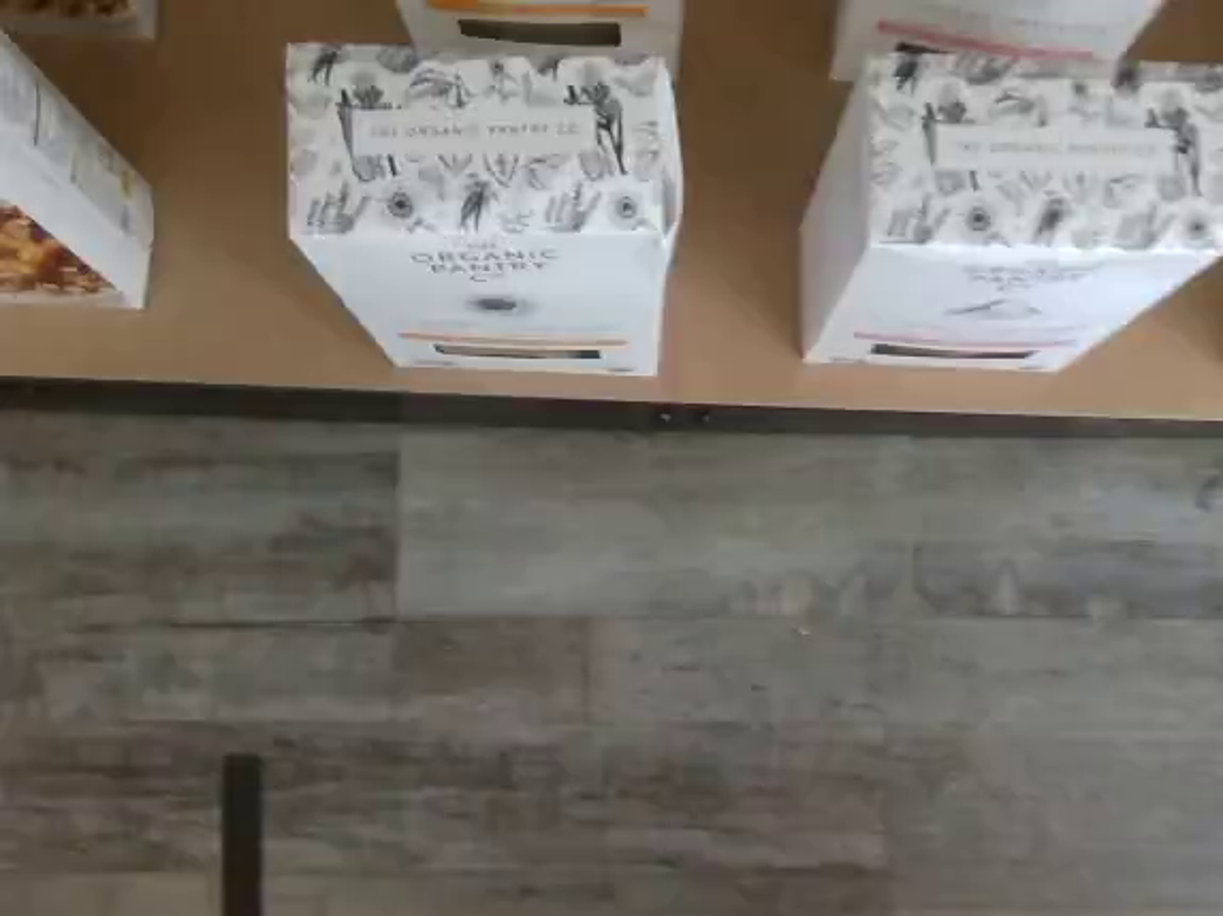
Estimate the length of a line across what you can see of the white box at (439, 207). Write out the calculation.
Physical size ≈ 12.3 cm
Edges: (288, 203), (679, 215)
Apparent size = √((679 − 288)² + (215 − 203)²) = 391 px
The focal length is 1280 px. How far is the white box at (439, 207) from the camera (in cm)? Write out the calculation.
Distance = focal length × physical size / apparent size = 1280 × 12.3 / 391 = 40.3 cm
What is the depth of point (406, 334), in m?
0.52
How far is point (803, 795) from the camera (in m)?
0.64
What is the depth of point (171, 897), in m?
0.63
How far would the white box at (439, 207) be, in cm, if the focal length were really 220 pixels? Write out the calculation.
Distance = focal length × physical size / apparent size = 220 × 12.3 / 391 = 6.9 cm
